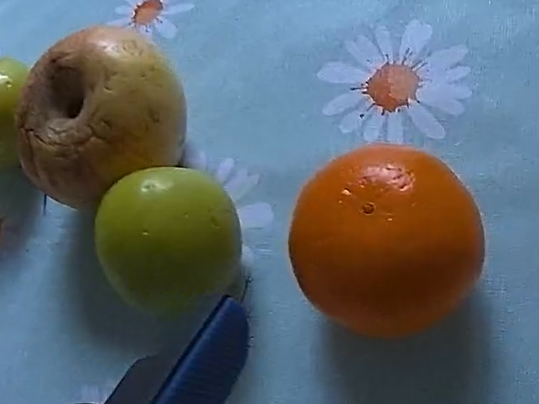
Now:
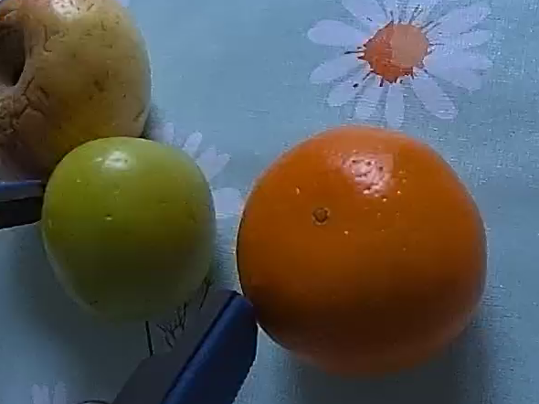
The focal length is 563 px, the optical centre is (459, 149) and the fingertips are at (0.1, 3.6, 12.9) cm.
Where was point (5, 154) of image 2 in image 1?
[70, 177]
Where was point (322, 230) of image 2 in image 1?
[370, 221]
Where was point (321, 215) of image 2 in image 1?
[368, 209]
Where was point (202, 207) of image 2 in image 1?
[228, 222]
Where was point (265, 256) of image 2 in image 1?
[316, 246]
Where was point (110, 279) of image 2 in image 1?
[155, 282]
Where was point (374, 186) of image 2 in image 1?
[406, 186]
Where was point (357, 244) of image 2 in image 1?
[395, 233]
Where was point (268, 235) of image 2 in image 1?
[318, 229]
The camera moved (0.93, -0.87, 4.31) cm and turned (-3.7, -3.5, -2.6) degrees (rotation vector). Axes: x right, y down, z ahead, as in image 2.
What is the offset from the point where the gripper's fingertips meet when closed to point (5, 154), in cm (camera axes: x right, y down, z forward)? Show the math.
In image 1: (70, 177)
Lens distortion: too large to triangulate
Depth ≈ 12.8 cm
Right of the camera ≈ -13.6 cm
Down from the camera ≈ 0.2 cm
Offset = (right, down, depth) − fingertips = (-13.6, 0.2, 12.8) − (0.1, 3.6, 12.9) = (-13.7, -3.4, -0.1) cm
If I closed now, would that point be between the fingertips? no
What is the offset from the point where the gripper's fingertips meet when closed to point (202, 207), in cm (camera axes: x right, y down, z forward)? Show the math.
In image 1: (228, 222)
Lens distortion: too large to triangulate
Depth ≈ 14.1 cm
Right of the camera ≈ -7.0 cm
Down from the camera ≈ 1.6 cm
Offset = (right, down, depth) − fingertips = (-7.0, 1.6, 14.1) − (0.1, 3.6, 12.9) = (-7.1, -2.0, 1.2) cm
If I closed now, would that point be between the fingertips? no
